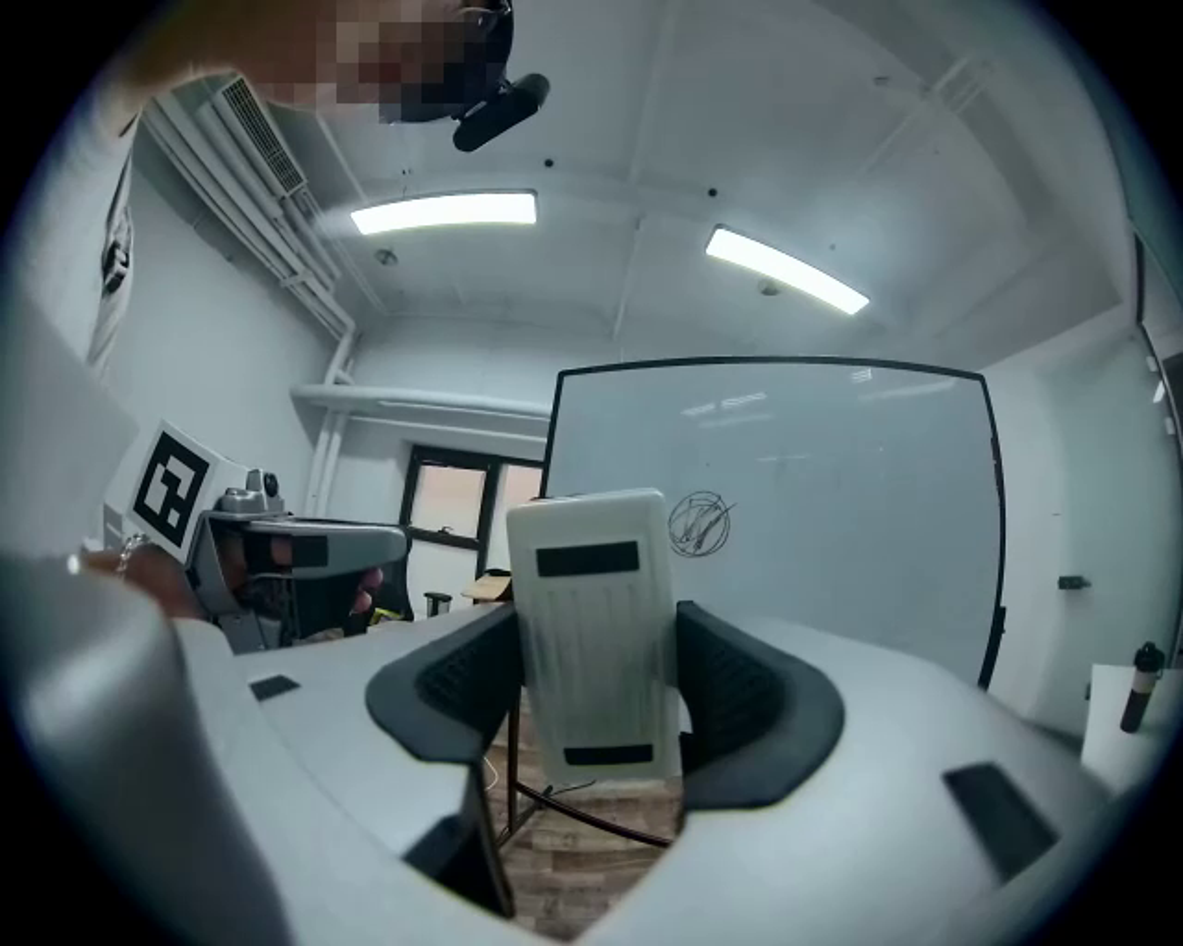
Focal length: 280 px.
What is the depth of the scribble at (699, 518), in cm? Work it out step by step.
True size ≈ 14.2 cm
Endpoints: (699, 490), (699, 557)
Size in the image = 557 - 490 = 67 px
Depth = focal length · true size / size in the image = 280 · 14.2 / 67 = 59.3 cm
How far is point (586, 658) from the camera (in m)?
0.080
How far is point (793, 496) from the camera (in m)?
0.502
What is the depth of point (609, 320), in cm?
257.9
